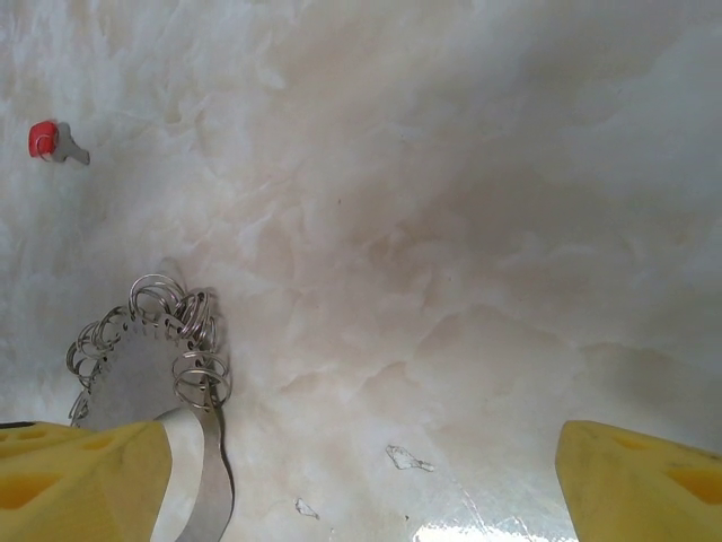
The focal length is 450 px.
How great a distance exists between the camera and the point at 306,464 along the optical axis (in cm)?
16.5

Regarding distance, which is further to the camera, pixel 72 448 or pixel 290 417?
pixel 290 417

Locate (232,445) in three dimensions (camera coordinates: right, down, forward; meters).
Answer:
(-0.055, 0.073, 0.190)

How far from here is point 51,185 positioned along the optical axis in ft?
0.994

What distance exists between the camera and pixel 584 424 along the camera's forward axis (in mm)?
86

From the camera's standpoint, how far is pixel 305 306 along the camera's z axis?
0.165 meters

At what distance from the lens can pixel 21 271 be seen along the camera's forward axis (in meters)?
0.336

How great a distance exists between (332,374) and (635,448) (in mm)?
100

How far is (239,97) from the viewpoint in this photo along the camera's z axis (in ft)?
0.612

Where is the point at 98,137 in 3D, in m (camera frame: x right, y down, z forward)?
(-0.156, -0.082, 0.262)

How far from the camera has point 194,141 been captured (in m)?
0.205

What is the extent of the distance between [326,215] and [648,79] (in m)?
0.100

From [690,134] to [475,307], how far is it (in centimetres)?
6.4

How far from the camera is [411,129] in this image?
13.9cm

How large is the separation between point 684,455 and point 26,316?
0.400 metres

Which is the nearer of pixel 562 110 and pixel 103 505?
pixel 103 505

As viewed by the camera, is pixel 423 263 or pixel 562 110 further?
pixel 423 263
